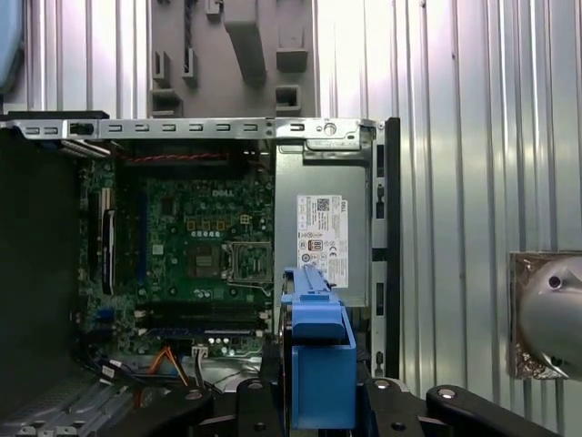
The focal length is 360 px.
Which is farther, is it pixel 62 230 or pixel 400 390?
pixel 62 230

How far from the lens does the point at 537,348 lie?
431 millimetres

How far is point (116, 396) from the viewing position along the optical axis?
0.373 m

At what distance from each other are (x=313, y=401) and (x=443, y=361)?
16.11 inches

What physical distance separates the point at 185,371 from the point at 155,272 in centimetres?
12.4

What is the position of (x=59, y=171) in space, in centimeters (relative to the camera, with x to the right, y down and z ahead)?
(-25.8, -5.7, 40.2)

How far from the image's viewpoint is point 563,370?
41.9 centimetres

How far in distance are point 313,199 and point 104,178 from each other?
0.292 metres

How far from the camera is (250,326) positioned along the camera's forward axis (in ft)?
1.426

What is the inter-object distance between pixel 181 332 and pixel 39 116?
0.268 metres

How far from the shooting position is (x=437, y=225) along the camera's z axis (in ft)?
1.519

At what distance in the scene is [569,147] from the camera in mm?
463

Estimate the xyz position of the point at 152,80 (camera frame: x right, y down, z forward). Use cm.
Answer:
(-17.3, -18.0, 45.5)

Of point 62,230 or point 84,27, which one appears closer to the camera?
point 62,230

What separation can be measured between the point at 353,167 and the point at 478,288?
0.916 feet

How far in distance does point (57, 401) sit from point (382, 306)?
13.18 inches

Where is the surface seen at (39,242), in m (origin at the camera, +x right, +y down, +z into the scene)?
(-0.253, 0.020, 0.362)

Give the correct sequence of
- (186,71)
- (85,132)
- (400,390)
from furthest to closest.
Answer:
1. (186,71)
2. (85,132)
3. (400,390)

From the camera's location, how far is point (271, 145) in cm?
32.2

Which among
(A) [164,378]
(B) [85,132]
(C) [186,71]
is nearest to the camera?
(B) [85,132]

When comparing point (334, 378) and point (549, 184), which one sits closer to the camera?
point (334, 378)

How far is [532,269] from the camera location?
17.58 inches

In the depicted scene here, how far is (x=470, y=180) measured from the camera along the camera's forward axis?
1.521ft
